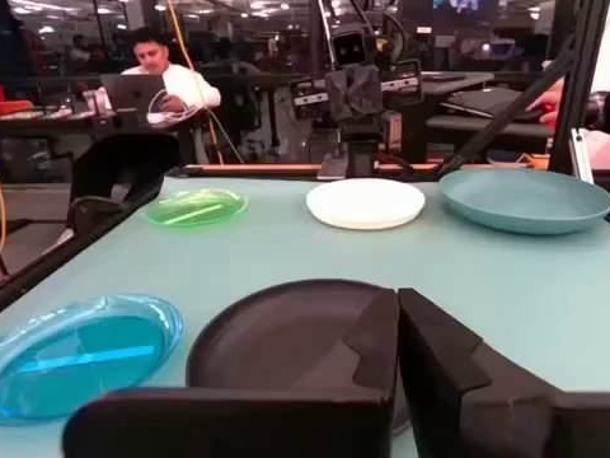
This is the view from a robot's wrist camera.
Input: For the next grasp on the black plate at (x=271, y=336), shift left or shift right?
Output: Left.
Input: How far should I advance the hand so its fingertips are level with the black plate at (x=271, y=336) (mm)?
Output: 220 mm.
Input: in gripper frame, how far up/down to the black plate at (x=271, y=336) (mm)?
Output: Down: 158 mm.
